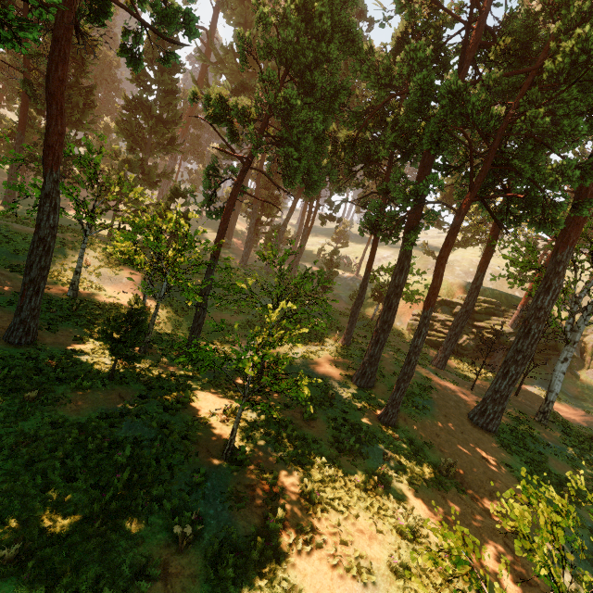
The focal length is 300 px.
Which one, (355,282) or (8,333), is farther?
(355,282)

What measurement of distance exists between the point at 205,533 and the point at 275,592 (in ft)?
6.89

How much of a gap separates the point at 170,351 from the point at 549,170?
1966 centimetres

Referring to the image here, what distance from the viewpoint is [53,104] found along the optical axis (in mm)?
10945

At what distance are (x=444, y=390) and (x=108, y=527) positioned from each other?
1950 cm

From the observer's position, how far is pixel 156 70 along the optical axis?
32.2 metres

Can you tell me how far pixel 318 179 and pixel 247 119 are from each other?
5.17m

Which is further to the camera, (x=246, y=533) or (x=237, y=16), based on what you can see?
(x=237, y=16)

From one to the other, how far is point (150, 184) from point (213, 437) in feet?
101

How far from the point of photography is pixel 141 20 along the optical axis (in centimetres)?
1233

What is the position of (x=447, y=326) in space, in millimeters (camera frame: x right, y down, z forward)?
(17043, 3409, 33562)

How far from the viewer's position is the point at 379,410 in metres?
15.6

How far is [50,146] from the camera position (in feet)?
36.9

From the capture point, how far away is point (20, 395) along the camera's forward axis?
9789mm

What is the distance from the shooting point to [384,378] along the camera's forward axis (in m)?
18.8

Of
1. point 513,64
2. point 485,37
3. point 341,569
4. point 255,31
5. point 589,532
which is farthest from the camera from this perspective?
point 255,31

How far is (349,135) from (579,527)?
70.1 feet

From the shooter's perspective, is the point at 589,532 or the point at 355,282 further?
the point at 355,282

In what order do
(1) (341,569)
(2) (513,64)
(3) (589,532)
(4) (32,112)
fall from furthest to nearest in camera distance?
(4) (32,112) > (2) (513,64) > (3) (589,532) > (1) (341,569)

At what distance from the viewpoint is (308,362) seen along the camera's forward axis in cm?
1923

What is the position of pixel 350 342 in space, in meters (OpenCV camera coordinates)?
(4.24, 3.58, 23.17)

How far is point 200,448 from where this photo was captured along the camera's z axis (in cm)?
1004

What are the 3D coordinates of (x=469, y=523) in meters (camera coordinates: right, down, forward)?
(5.91, 7.79, 10.15)
